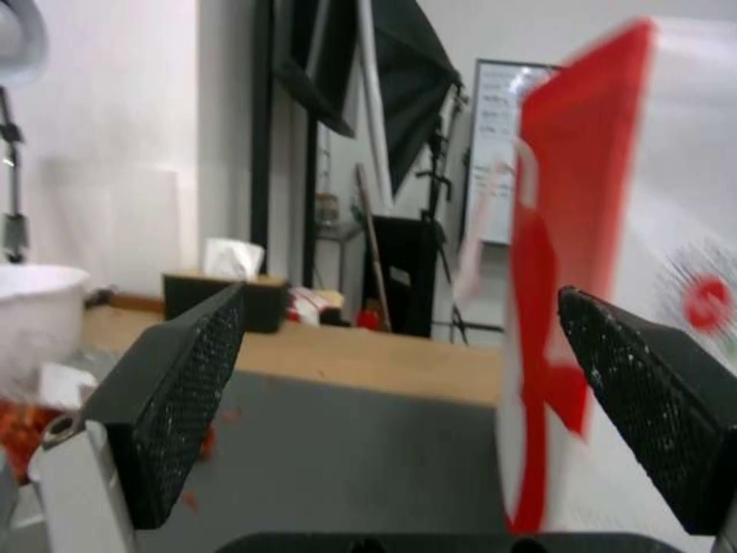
Point <48, 355> is at a depth of 514mm.
The camera's distance to point <709, 73> comes out to 165mm.
In this image, the depth of the takeout bag at <584, 268> is roughly 200mm.
Relative to the camera, point <277, 382> sits at a depth of 564mm.
The Euclidean distance from point <708, 124> to the takeout bag at <584, 268> measures 70mm.
The distance from point <709, 73> to point <48, 355> is 710mm.
The vector from point <473, 417> to point <277, 382> has a length of 289mm.
